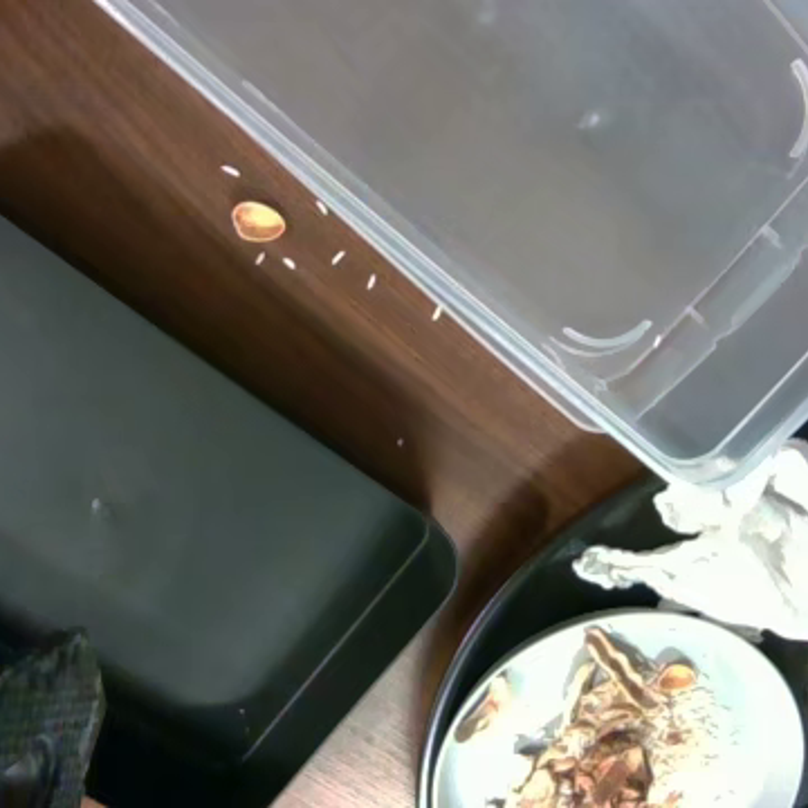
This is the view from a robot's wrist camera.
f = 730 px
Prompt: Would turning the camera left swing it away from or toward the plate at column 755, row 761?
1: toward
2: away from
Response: 2

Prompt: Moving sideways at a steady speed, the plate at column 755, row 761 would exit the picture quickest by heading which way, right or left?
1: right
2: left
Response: 1

